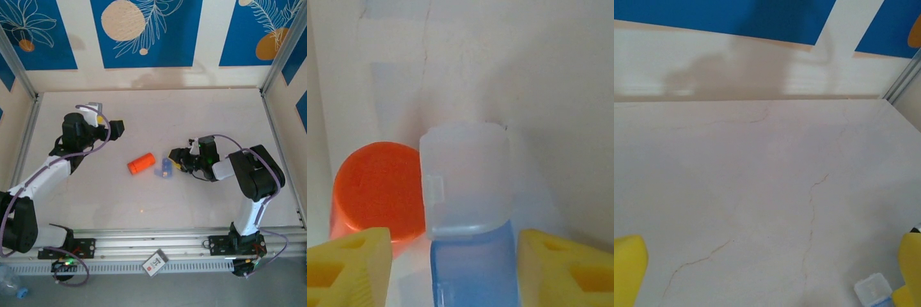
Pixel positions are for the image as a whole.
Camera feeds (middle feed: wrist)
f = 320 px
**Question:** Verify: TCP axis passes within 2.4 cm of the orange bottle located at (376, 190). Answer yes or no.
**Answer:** No.

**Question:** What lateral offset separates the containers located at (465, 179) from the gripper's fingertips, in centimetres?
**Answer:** Right by 0.3 cm.

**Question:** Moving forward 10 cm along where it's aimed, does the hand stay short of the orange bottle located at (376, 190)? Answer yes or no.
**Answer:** No.

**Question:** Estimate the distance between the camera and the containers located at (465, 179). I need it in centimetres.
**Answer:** 9.3 cm.

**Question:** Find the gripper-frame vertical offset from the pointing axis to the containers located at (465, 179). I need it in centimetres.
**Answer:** Up by 1.7 cm.

